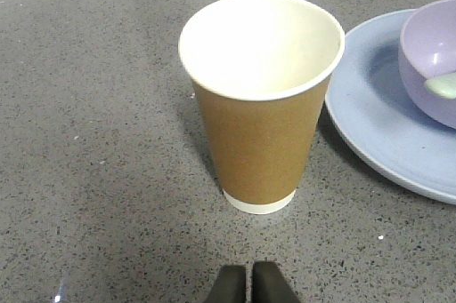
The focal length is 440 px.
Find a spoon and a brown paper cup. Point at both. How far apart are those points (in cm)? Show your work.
Spoon: pixel (448, 85), depth ≈ 29.9 cm
Brown paper cup: pixel (260, 53), depth ≈ 28.6 cm
Difference across the image ≈ 12.9 cm
Depth difference = 29.9 - 28.6 = 1.3 cm
Distance = √(difference across the image² + depth difference²) = √(12.9² + 1.3²) = 13.0 cm
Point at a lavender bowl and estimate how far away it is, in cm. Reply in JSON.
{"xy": [450, 34], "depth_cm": 39.7}
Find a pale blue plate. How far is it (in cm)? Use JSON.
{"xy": [450, 165], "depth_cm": 32.9}
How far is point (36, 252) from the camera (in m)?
0.306
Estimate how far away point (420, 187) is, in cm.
29.8
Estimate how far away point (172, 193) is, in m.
0.332
